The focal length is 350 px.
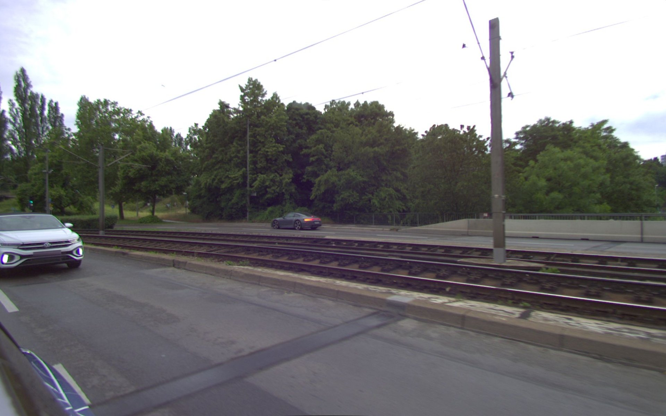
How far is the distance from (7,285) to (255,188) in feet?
88.6

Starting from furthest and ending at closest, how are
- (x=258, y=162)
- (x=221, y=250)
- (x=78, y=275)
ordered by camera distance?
(x=258, y=162) > (x=221, y=250) > (x=78, y=275)

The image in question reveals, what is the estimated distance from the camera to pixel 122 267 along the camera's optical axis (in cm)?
951

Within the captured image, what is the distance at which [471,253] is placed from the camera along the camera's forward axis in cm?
1128

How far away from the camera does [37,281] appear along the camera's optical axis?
777cm

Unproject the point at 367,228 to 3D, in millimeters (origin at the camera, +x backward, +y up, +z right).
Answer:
(-24875, -1553, 2860)

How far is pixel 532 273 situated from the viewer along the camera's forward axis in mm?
6779

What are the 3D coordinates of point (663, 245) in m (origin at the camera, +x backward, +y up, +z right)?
(-13.37, -1.47, 12.95)

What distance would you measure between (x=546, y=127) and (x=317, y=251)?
26.2 m

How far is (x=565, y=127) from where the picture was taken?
28.8m

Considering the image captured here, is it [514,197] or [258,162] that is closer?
[514,197]

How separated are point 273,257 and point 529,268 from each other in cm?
691

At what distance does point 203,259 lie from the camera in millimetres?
10654

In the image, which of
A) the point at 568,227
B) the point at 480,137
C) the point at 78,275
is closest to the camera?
the point at 78,275

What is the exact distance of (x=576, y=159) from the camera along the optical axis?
23.0 meters

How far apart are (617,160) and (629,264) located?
983 inches

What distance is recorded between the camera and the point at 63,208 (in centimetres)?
6606

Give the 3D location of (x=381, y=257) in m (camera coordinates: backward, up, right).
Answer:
(-10.07, -1.42, 1.56)

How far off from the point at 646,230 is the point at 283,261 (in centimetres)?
1545

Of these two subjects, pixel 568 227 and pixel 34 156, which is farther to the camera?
pixel 34 156

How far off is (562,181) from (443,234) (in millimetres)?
8859

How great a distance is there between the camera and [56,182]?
209 ft

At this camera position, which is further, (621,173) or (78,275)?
(621,173)
